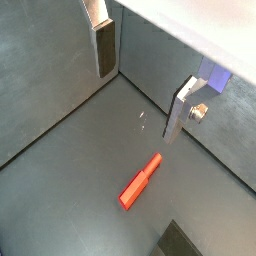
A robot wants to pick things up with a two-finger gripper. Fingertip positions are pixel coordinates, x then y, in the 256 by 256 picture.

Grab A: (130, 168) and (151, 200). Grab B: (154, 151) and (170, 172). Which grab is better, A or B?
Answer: A

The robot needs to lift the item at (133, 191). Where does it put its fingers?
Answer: [[133, 170], [150, 191]]

